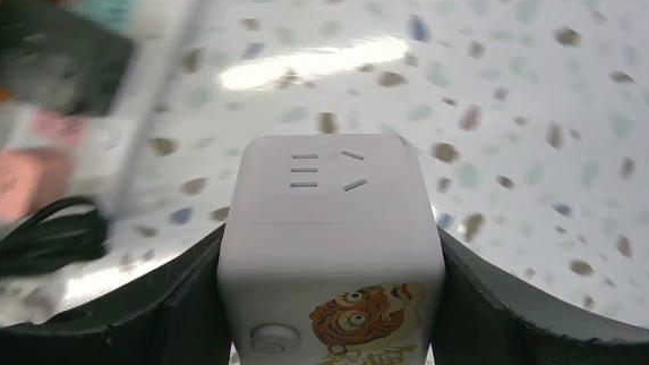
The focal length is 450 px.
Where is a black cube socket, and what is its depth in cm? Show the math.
Location: (41, 52)
Opposite edges: (30, 101), (73, 14)
Apparent span = √((73 − 30)² + (101 − 14)²) = 97 px
True span ≈ 5.5 cm
Depth = focal length × true span / apparent span = 450 × 5.5 / 97 = 25.5 cm
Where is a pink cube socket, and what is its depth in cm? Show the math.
Location: (26, 179)
Opposite edges: (26, 149), (26, 215)
Apparent span = 215 − 149 = 66 px
True span ≈ 4.1 cm
Depth = focal length × true span / apparent span = 450 × 4.1 / 66 = 28.0 cm
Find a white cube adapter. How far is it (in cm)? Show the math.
Location: (331, 271)
Opposite edges: (219, 260), (441, 255)
Apparent span = √((441 − 219)² + (260 − 255)²) = 222 px
True span ≈ 5.2 cm
Depth = focal length × true span / apparent span = 450 × 5.2 / 222 = 10.5 cm
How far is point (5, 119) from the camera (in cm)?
33.2
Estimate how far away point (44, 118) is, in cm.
30.6
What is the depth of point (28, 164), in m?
0.267
